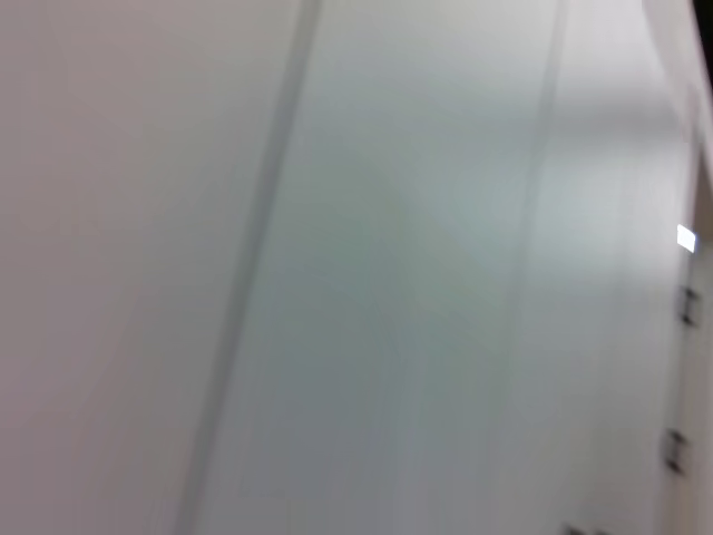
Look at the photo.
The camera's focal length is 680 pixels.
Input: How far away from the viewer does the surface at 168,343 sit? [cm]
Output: 31.0 centimeters
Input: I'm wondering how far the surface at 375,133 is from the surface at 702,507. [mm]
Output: 1615 millimeters
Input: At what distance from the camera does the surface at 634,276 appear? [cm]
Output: 110.0 centimeters
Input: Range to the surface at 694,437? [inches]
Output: 61.8 inches
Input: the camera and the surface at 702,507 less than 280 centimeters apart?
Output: Yes
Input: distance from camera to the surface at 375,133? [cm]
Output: 44.5 centimeters
